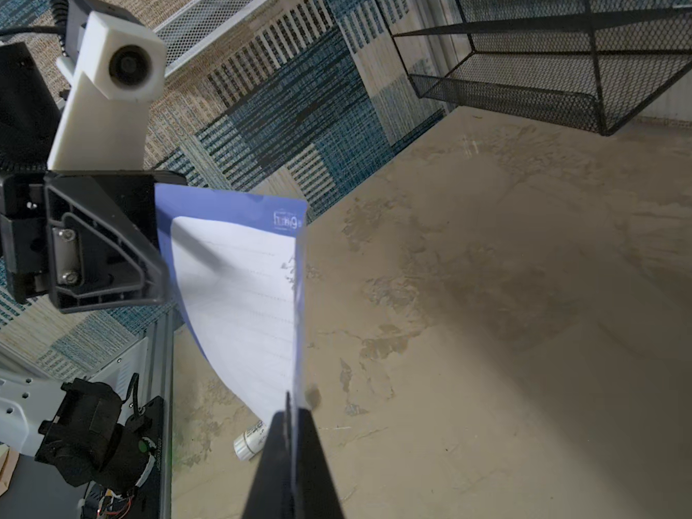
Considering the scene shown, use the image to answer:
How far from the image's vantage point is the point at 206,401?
494mm

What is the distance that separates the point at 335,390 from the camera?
0.41 m

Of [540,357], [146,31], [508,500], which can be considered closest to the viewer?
[146,31]

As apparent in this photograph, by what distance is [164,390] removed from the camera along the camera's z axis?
55.2cm

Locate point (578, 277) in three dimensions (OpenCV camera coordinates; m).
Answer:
(0.221, 0.015, 0.383)

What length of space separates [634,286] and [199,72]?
629mm

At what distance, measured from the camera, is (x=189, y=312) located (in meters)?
0.16

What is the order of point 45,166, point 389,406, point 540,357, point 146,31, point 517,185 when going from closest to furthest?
point 146,31
point 45,166
point 540,357
point 389,406
point 517,185

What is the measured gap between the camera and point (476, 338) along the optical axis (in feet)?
1.26

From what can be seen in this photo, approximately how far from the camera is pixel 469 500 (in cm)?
30.1

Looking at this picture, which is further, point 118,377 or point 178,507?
point 118,377

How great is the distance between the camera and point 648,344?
1.059ft

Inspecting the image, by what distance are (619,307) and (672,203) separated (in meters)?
0.13

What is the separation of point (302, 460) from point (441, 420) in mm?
303

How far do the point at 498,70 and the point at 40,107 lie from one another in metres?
0.65

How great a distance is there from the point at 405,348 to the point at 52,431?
40.4cm

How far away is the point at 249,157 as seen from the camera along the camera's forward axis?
0.65m

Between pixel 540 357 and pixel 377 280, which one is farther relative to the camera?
pixel 377 280

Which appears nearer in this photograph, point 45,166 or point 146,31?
point 146,31

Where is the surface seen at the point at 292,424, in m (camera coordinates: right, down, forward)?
(-0.013, 0.037, 0.086)

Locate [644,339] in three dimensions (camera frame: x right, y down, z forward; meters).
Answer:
(0.234, 0.057, 0.326)

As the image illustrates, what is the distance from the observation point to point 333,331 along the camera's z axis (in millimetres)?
475

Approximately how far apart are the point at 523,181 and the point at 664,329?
0.756ft
